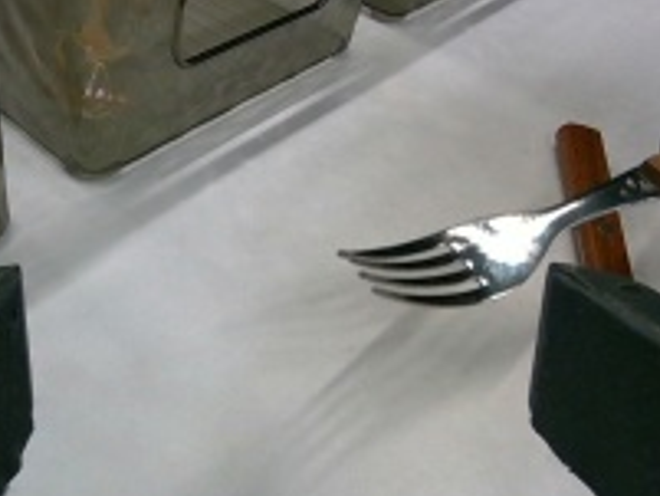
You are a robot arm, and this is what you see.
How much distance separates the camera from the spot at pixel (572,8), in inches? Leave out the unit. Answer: 15.9
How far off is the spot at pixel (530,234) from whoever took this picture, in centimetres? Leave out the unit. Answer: 19.7
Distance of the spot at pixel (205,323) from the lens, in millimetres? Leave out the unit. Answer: 195
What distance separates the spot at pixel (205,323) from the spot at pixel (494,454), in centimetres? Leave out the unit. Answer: 8.3
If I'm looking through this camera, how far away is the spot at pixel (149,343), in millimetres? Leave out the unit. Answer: 186
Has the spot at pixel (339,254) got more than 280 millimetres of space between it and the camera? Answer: No
